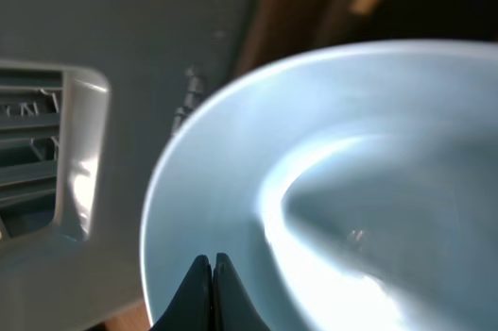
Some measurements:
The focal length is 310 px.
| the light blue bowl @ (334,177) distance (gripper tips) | 2.0in |
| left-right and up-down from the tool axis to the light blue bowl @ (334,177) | 1.5in to the right, then 1.2in up |
